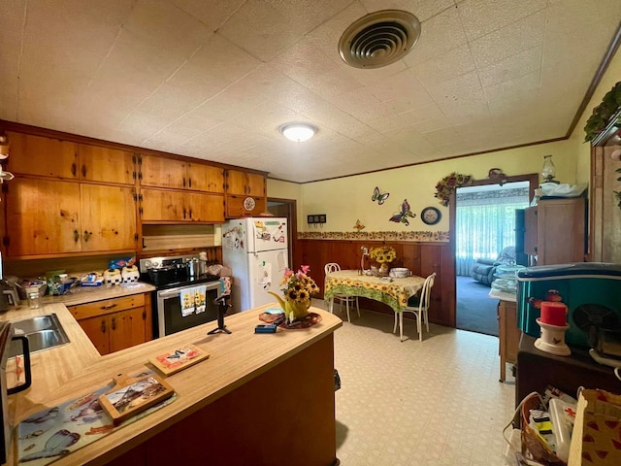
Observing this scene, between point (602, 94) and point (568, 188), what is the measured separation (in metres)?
0.70

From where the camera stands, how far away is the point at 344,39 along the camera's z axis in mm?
1278

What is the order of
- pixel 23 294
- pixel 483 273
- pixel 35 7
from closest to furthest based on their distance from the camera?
pixel 35 7, pixel 23 294, pixel 483 273

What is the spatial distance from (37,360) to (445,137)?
11.6ft

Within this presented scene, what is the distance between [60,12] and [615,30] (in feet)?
8.40

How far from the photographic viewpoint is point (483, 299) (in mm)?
5012

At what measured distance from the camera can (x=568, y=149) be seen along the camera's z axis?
2834 mm

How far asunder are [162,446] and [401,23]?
76.2 inches

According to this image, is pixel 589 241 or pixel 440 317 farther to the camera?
pixel 440 317

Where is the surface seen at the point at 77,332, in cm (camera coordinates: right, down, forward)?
(-142, 61, 157)

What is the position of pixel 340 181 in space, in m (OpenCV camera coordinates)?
(0.55, -0.97, 4.82)

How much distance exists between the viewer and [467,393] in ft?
7.27

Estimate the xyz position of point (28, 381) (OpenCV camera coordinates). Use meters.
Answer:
(-1.01, 0.53, 0.92)

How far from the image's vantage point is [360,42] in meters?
1.31

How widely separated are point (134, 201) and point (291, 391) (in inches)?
109

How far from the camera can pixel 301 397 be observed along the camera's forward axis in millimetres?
1352

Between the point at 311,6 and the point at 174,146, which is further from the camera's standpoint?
the point at 174,146

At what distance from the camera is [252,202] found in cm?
413

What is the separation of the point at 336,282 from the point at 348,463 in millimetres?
2259

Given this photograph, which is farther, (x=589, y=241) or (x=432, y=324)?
(x=432, y=324)

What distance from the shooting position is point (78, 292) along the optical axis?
2.53m

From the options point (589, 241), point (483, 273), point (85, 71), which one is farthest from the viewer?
point (483, 273)

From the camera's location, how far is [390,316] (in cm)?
417
